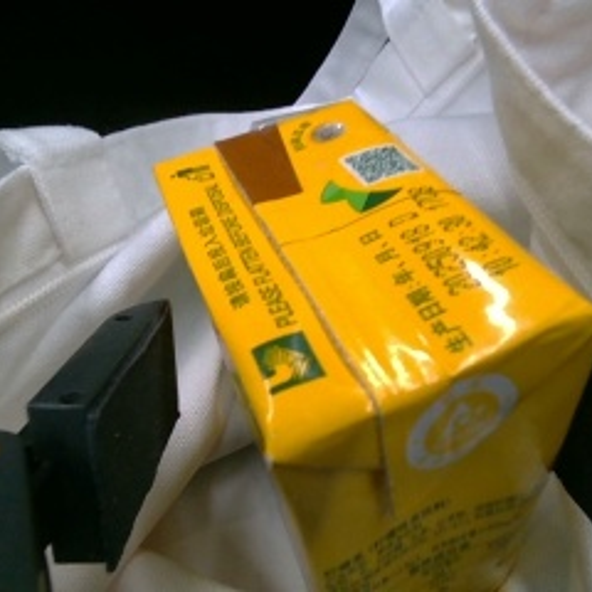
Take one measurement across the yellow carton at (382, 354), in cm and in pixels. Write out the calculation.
Real size ≈ 3.3 cm
Opposite edges: (250, 405), (566, 285)
Size in pixels = √((566 − 250)² + (405 − 285)²) = 338 px
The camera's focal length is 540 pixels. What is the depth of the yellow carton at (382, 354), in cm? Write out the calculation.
Distance from the camera = focal length × real size / size in pixels = 540 × 3.3 / 338 = 5.3 cm
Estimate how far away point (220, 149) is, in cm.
9.2
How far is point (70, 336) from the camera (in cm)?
13.5
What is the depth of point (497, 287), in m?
0.060
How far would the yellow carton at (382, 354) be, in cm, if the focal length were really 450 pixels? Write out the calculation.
Distance from the camera = focal length × real size / size in pixels = 450 × 3.3 / 338 = 4.4 cm
